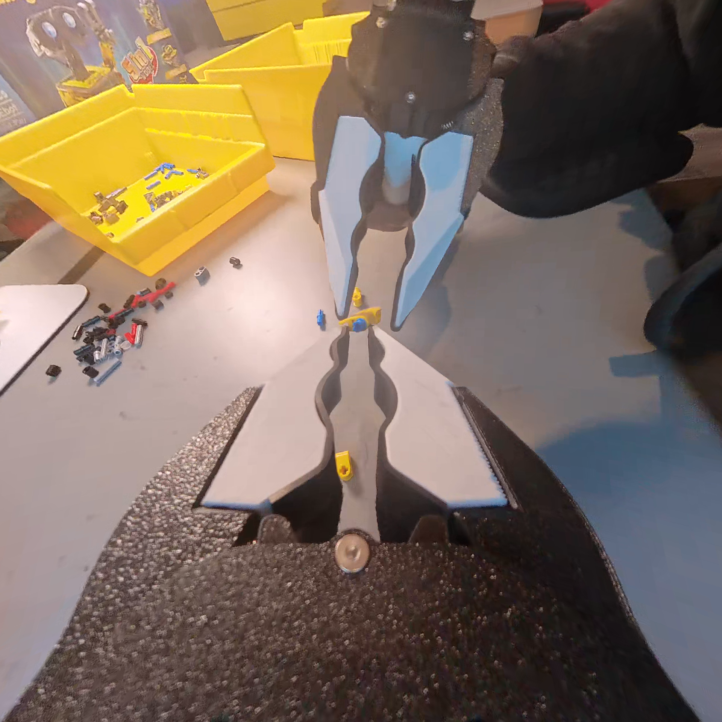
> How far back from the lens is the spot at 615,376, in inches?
about 7.1 inches
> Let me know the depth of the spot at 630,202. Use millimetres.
about 262 millimetres
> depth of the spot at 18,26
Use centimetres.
about 36.7 centimetres
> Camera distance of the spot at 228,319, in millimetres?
about 269 millimetres
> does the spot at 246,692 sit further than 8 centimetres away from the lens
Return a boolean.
false
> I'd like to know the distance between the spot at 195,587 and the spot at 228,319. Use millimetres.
about 251 millimetres
